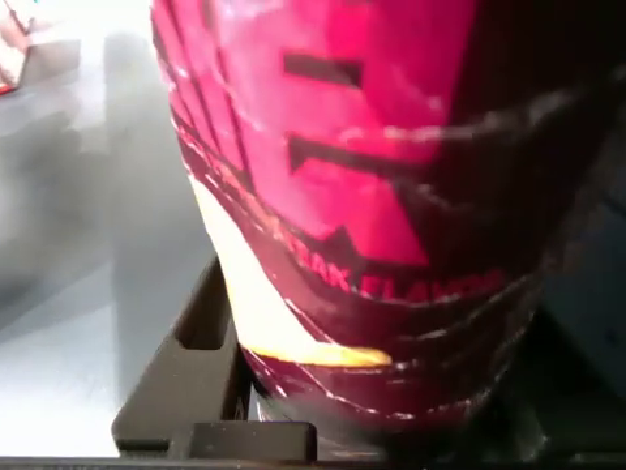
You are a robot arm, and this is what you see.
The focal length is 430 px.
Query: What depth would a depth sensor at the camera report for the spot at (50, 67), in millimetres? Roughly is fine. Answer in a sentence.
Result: The camera sees the spot at (50, 67) at a depth of 359 millimetres.
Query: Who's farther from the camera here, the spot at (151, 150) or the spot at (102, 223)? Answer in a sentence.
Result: Depth comparison of the spot at (151, 150) and the spot at (102, 223): the farther is the spot at (151, 150).
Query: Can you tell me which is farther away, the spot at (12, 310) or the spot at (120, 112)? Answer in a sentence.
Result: Given the spot at (12, 310) and the spot at (120, 112), the farther one from the lens is the spot at (120, 112).
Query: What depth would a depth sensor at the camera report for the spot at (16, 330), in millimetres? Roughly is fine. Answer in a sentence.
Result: From the lens, the spot at (16, 330) is about 184 millimetres away.
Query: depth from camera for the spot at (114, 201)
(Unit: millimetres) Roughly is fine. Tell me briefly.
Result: The spot at (114, 201) sits 231 millimetres from the camera.
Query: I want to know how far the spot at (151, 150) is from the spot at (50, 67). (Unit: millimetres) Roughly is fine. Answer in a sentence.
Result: A straight line from the spot at (151, 150) to the spot at (50, 67) would be 182 millimetres long.
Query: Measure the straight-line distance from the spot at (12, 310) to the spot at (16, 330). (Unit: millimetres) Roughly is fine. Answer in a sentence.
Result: As the crow flies, the spot at (12, 310) to the spot at (16, 330) is 13 millimetres.
